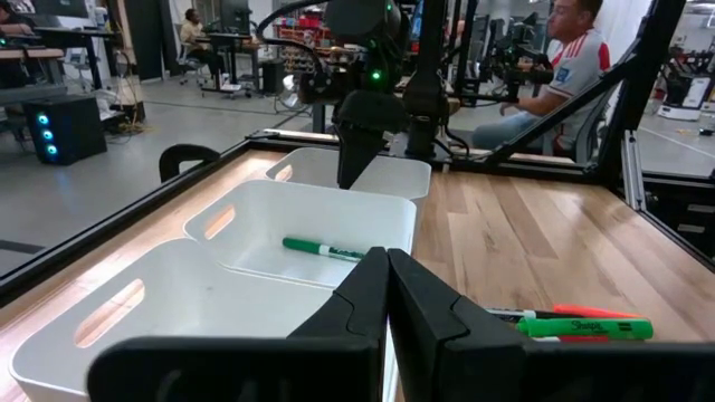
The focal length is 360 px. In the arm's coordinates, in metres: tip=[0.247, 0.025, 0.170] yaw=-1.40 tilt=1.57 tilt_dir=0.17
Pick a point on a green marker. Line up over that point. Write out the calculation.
Green marker: pixel (631, 328)
Spot straight below the gripper: below the picture
Error right in the picture: about 0.224 m
Error up in the picture: about 0.148 m
Picture right, in the arm's axes = (cos(yaw), sin(yaw)) = (cos(-1.40), sin(-1.40)) = (0.170, -0.985)
Picture up, in the arm's axes = (-sin(yaw), cos(yaw)) = (0.985, 0.170)
Move = error right * picture right + error up * picture up = 0.224 * (0.170, -0.985) + 0.148 * (0.985, 0.170) = (0.184, -0.195) m
Target = tip + move = (0.247, 0.025) + (0.184, -0.195) = (0.431, -0.170) m
Distance to move = sqrt(0.184^2 + (-0.195)^2) = 0.268 m
Lined up before moving (within 0.02 m)? 0.268 >= 0.02, so no
